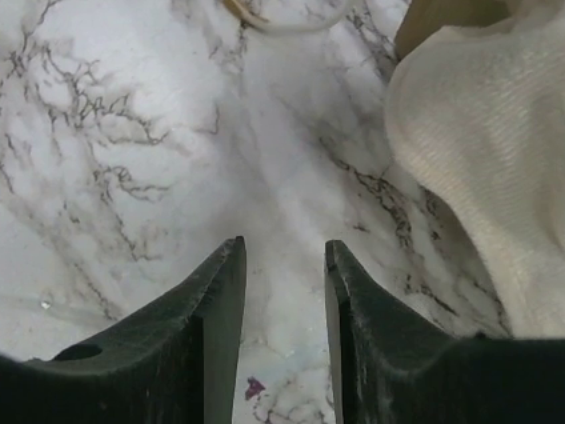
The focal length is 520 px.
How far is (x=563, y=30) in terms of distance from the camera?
4.90 inches

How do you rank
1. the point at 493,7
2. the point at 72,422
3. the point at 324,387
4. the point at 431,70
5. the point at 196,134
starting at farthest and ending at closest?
1. the point at 196,134
2. the point at 324,387
3. the point at 493,7
4. the point at 431,70
5. the point at 72,422

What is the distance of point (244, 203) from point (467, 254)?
108mm

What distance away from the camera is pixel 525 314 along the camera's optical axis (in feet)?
0.539

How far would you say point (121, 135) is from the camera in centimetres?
25.1

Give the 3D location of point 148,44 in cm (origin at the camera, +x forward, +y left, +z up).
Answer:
(26.3, 6.8, 8.5)

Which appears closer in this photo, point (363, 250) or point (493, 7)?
point (493, 7)

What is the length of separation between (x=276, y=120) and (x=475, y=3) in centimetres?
10.5

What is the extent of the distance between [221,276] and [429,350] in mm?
53

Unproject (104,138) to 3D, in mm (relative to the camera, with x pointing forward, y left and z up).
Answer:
(250, 84, 35)

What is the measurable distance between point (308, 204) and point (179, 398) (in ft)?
0.583

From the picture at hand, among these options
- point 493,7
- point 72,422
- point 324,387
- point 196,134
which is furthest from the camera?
point 196,134

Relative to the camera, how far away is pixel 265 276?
0.239 metres

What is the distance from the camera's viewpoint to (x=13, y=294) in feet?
0.759

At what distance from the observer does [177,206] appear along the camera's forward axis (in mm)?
244

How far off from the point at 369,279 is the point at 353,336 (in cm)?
3.1

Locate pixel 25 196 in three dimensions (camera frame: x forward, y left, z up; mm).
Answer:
(242, 117, 7)

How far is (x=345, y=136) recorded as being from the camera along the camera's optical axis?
257 millimetres

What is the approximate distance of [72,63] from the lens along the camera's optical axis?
258 mm

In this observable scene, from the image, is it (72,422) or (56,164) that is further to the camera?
(56,164)

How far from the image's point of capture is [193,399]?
8.3 centimetres

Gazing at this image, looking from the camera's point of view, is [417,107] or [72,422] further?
[417,107]
